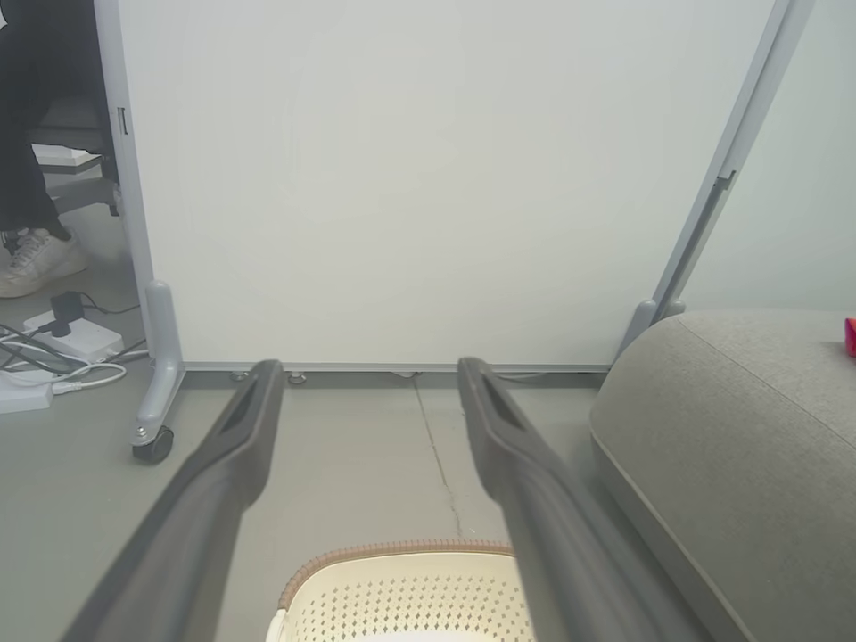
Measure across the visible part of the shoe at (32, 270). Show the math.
Real size ≈ 13.1 cm
Edges: (19, 239), (40, 287)
Size in the image = √((40 − 19)² + (287 − 239)²) = 52 px
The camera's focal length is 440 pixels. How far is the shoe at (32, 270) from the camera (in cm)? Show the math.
Distance = focal length × real size / size in the image = 440 × 13.1 / 52 = 110.8 cm
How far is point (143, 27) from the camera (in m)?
0.51
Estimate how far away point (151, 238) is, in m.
0.64
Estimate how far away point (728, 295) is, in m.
0.88
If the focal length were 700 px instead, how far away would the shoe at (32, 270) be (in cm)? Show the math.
Distance = focal length × real size / size in the image = 700 × 13.1 / 52 = 176.3 cm
